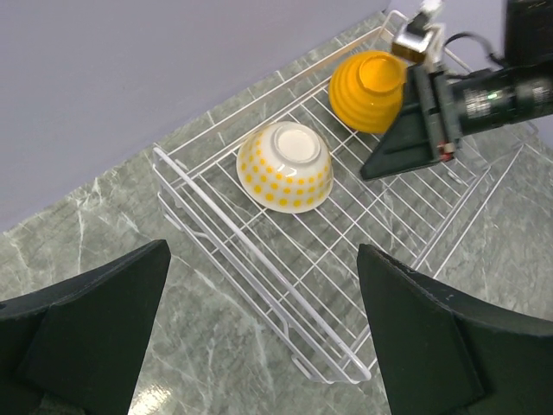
Along the approach direction, how far is the bowl seen at (282, 160) past the fingertips? [metres] Round it.
0.19 m

Which way should I jog the tool to line it up with the rack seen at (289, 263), left or right?
right

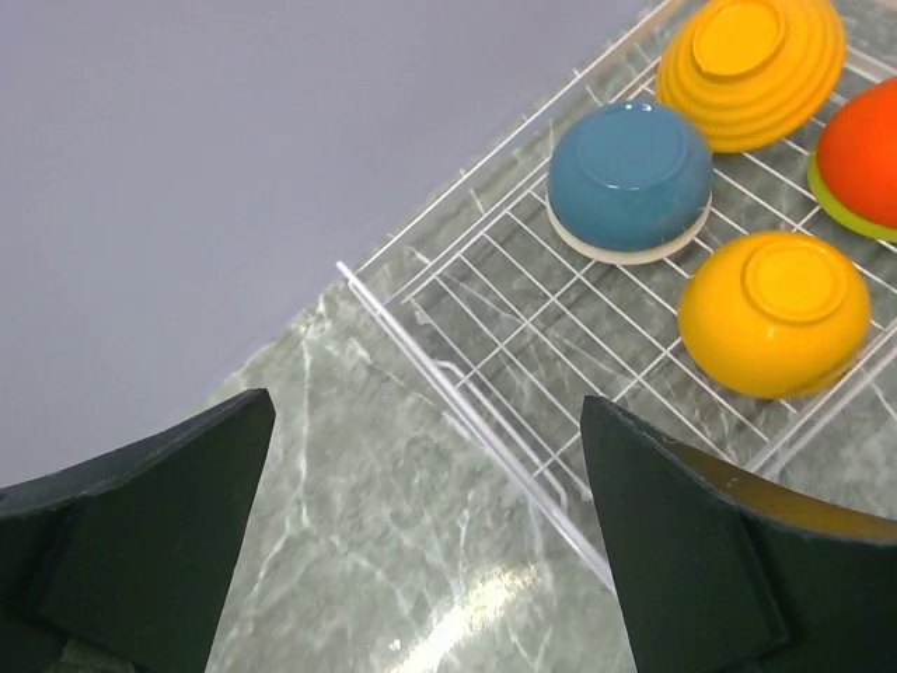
Along the approach direction, how far is the orange bowl seen at (858, 143) past the fingertips? [metres] Round it.
0.24 m

Which way should I jog the tool to line it up with the orange bowl seen at (858, 143), left or right?
right

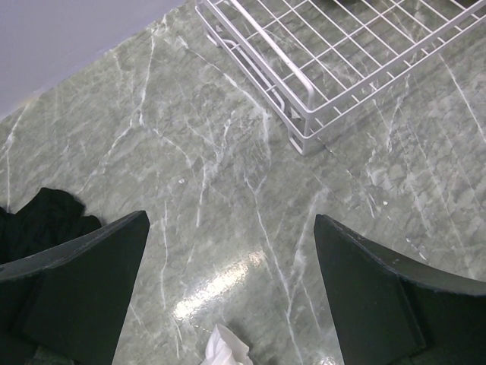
Along the approach direction, how far is the black cloth seen at (51, 220) past the fingertips? [metres] Round it.
0.12 m

Which way should I jog the tool to line it up with the black cloth seen at (51, 220), left or right?
left

